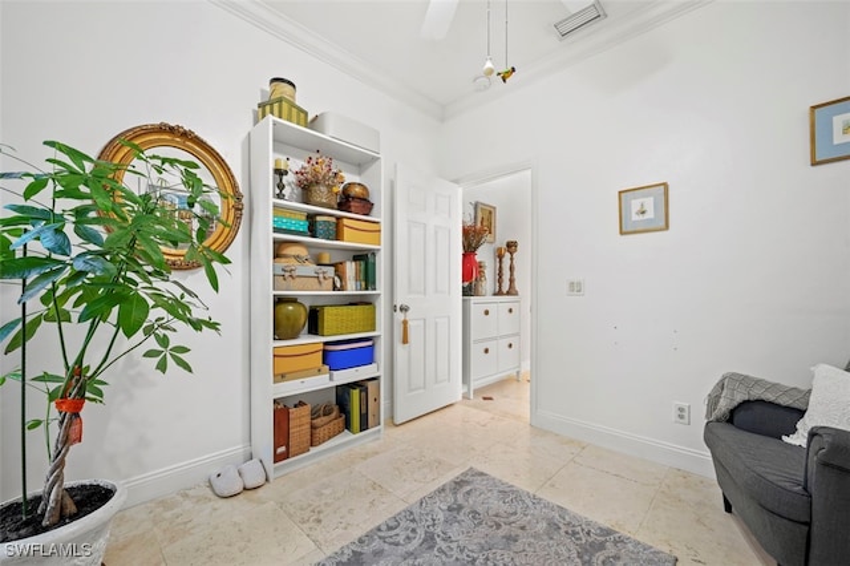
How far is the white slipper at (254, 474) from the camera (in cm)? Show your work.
Opposite edges: (248, 460), (257, 488)
Real span parallel to the image plane: about 16.5 cm
Span in the image = sqrt((257 - 248)^2 + (488 - 460)^2) = 29 px
Focal length: about 350 px
Distance = focal length * real span / span in the image = 350 * 16.5 / 29 = 199.1 cm
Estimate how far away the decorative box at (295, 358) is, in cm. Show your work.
Opposite edges: (273, 361), (322, 355)
Real span parallel to the image plane: about 30.6 cm
Span in the image = sqrt((322 - 273)^2 + (361 - 355)^2) = 49 px
Distance = focal length * real span / span in the image = 350 * 30.6 / 49 = 218.6 cm
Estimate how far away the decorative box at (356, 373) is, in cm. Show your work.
Opposite edges: (329, 378), (378, 369)
Real span parallel to the image plane: about 34.5 cm
Span in the image = sqrt((378 - 329)^2 + (378 - 369)^2) = 50 px
Distance = focal length * real span / span in the image = 350 * 34.5 / 50 = 241.5 cm
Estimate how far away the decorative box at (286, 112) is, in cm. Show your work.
Opposite edges: (257, 107), (308, 117)
Real span parallel to the image plane: about 32.0 cm
Span in the image = sqrt((308 - 257)^2 + (117 - 107)^2) = 52 px
Distance = focal length * real span / span in the image = 350 * 32.0 / 52 = 215.4 cm
